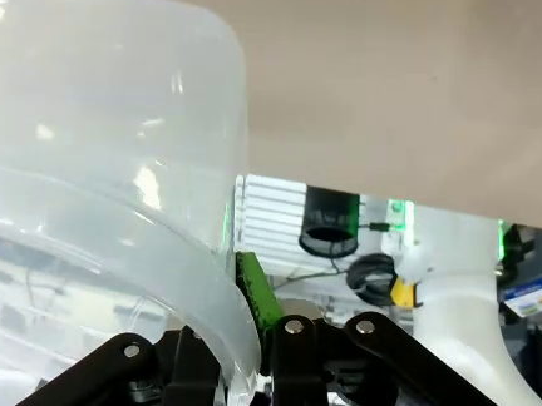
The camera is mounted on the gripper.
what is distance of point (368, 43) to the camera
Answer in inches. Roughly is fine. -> 11 in
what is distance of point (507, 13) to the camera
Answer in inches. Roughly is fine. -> 10 in
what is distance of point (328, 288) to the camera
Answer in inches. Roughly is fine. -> 36 in
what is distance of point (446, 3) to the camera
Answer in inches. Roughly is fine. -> 10 in
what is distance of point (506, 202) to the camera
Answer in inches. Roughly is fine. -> 16 in
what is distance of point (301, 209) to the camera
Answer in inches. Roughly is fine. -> 25 in
